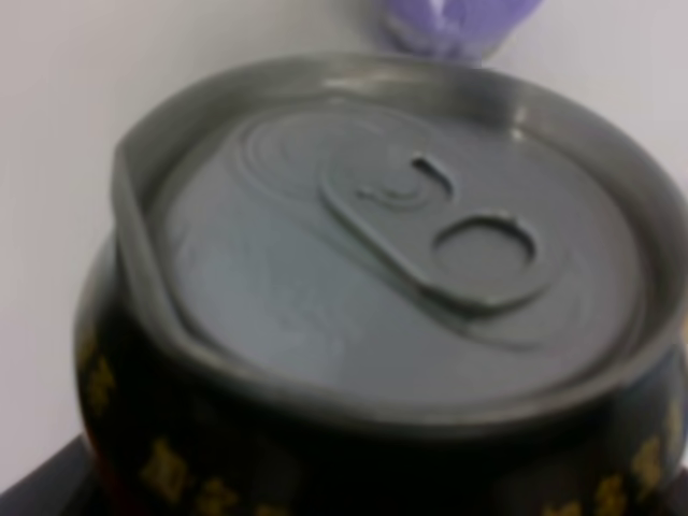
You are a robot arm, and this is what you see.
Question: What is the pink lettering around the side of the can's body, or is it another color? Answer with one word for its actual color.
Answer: Yellow

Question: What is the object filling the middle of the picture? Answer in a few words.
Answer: A sealed drink can

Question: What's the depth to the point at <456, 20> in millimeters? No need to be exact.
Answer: 238 millimeters

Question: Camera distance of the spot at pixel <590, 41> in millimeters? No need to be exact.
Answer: 296 millimeters

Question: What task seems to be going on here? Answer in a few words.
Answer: Picking up a can

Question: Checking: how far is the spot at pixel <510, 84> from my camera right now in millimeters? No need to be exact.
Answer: 301 millimeters

